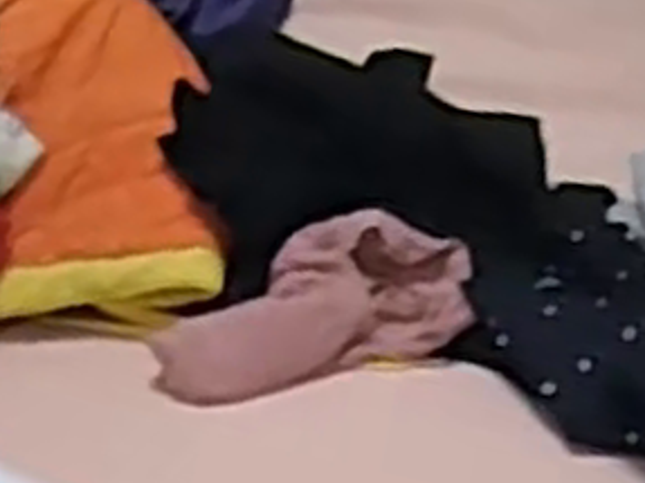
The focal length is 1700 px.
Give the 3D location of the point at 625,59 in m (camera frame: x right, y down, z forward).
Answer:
(0.287, -0.172, 1.588)

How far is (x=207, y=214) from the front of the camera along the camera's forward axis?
46.10 inches

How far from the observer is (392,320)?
114.8cm

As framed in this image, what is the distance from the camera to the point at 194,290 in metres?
1.170

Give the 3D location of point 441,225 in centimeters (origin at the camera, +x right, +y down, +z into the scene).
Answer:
(8.3, -1.1, 119.0)

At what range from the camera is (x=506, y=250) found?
3.790ft

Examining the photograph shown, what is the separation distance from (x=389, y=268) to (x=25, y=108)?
0.933 ft

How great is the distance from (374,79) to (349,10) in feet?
1.130

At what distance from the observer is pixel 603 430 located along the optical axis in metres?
1.058

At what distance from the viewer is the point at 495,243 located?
1.165m

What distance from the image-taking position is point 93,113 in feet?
3.994

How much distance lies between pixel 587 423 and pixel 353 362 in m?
0.170

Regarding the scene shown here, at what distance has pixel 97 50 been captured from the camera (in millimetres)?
1237

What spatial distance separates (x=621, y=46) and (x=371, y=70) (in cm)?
39.6

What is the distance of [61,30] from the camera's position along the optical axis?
124.5cm

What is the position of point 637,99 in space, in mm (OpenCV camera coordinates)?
(282, -127, 1505)
